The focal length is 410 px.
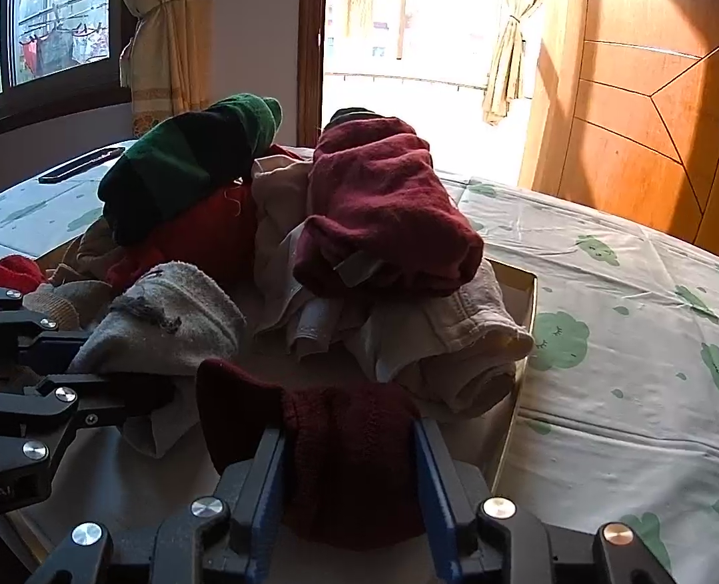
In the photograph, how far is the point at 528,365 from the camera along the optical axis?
7.95 inches

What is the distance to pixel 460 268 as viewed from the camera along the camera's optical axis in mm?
149

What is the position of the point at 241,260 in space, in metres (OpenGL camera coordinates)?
(-0.068, 0.019, -0.229)

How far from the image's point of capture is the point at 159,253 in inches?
7.85

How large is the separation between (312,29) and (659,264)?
1.017 metres

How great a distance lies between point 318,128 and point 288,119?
91 mm

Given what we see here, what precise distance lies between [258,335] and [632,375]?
0.213 m

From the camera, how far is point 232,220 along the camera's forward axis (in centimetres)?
22.2

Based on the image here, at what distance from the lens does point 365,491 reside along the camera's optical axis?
0.323 ft

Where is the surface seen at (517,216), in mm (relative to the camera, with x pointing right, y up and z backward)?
(160, 79, -391)

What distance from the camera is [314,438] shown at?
10.2 centimetres

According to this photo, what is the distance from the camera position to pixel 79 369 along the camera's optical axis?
0.124m

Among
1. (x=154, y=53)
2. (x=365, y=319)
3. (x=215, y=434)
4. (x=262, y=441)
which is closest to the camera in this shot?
(x=262, y=441)

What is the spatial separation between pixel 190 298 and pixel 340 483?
3.66 inches

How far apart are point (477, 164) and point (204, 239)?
108.49 inches

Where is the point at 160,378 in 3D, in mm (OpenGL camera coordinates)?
(-74, -31, -137)

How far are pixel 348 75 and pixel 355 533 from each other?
2.711 metres

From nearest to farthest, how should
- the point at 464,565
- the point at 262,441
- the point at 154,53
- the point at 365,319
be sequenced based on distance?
1. the point at 464,565
2. the point at 262,441
3. the point at 365,319
4. the point at 154,53

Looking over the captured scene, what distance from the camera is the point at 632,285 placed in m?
0.290

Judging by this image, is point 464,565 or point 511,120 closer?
point 464,565

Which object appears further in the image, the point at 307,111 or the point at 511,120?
the point at 511,120

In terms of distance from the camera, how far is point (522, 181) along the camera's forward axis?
140.5 cm

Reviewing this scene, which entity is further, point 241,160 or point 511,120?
point 511,120
